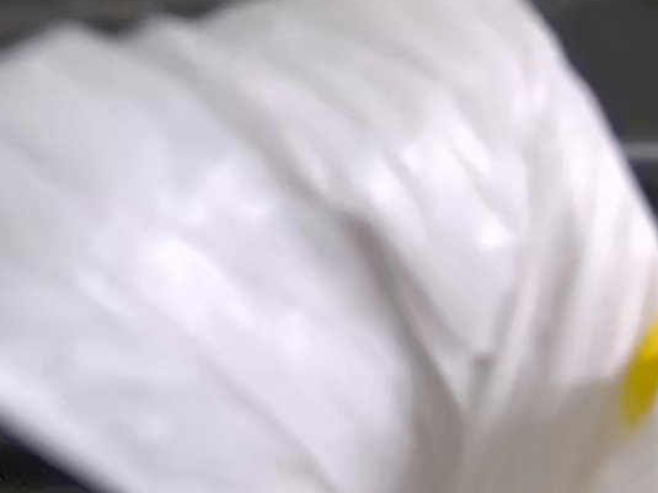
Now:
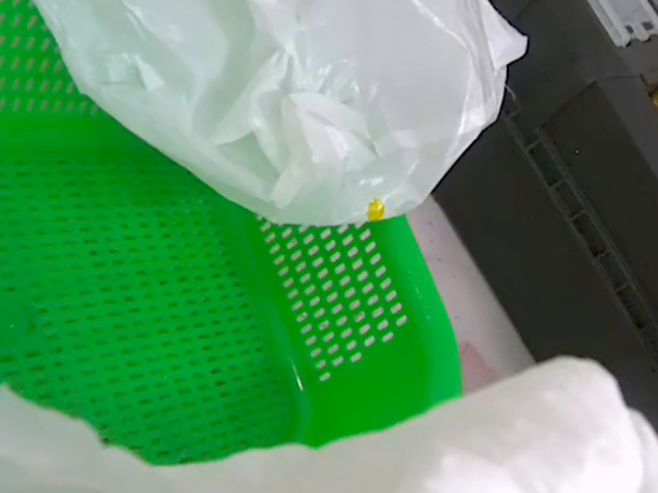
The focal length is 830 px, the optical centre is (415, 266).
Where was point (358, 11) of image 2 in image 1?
out of view
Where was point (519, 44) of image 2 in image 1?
out of view
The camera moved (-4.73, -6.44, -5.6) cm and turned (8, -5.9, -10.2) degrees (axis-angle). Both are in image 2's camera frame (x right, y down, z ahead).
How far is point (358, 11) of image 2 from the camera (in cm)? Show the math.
Same point in image 1: out of view, so can't triangulate
Estimated depth ≈ 43.0 cm
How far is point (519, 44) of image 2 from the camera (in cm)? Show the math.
Same point in image 1: out of view, so can't triangulate
Estimated depth ≈ 58.8 cm
